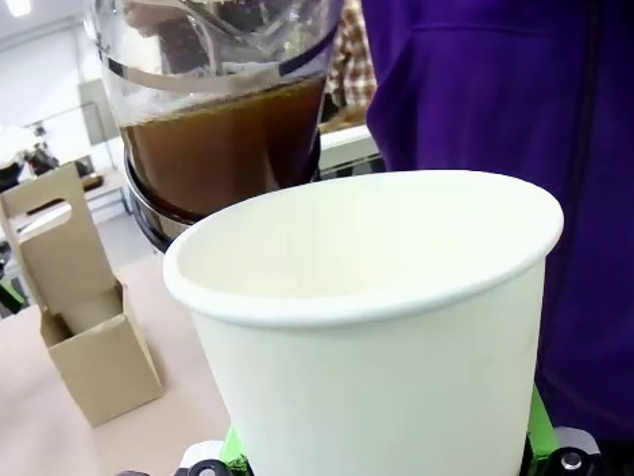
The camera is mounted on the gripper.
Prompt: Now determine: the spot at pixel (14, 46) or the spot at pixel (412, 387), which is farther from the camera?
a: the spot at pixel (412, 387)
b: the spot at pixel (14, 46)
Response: b

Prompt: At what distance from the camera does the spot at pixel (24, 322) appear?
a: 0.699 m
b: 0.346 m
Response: a

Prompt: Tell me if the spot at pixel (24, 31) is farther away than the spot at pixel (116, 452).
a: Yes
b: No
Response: a

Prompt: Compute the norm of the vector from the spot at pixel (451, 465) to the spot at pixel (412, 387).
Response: 0.021 m

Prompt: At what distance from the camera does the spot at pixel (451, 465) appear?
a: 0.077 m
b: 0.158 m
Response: a

